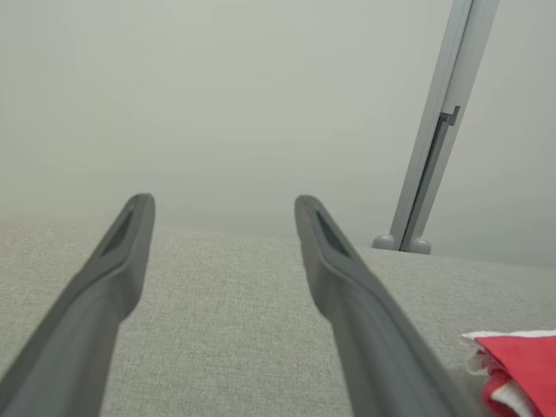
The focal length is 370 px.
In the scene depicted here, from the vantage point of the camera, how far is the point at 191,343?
0.28m

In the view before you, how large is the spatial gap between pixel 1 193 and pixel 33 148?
0.484ft

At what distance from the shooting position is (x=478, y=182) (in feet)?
2.40

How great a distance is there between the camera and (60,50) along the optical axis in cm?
61.7

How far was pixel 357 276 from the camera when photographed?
0.259ft

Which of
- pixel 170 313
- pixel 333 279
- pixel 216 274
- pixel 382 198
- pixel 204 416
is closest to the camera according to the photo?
pixel 333 279

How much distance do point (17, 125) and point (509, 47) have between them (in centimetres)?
91.2

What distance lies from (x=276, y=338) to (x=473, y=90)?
0.58 metres

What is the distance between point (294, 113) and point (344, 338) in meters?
0.63

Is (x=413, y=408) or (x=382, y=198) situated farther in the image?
(x=382, y=198)

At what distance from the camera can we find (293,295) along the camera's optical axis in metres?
0.35

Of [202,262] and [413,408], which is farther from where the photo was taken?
[202,262]

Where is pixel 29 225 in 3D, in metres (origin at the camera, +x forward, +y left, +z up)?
(0.427, 0.307, -0.023)

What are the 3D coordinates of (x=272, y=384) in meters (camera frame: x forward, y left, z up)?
(0.260, 0.004, -0.119)

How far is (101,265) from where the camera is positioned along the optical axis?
0.08m

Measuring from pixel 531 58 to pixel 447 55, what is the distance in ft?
0.45

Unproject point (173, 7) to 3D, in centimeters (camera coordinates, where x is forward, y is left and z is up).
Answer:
(58.9, 17.5, 34.3)

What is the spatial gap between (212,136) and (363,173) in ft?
0.97

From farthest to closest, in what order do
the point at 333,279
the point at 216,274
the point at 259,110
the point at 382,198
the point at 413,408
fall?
the point at 382,198, the point at 259,110, the point at 216,274, the point at 333,279, the point at 413,408

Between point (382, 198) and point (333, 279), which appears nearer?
point (333, 279)

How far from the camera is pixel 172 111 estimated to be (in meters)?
0.67

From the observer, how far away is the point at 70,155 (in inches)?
27.80

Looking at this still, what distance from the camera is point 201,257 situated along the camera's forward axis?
395 millimetres
